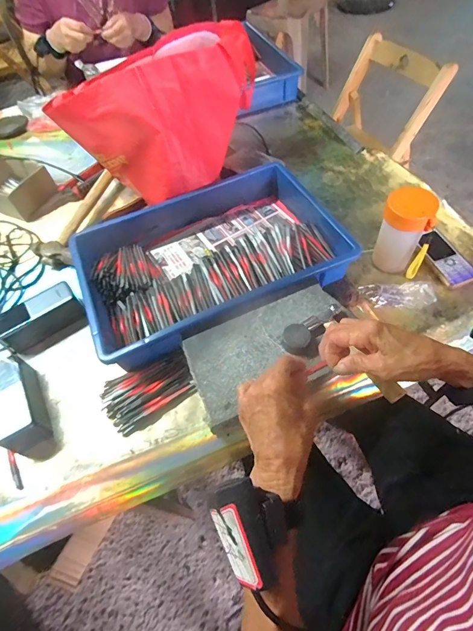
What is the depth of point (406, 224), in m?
0.526
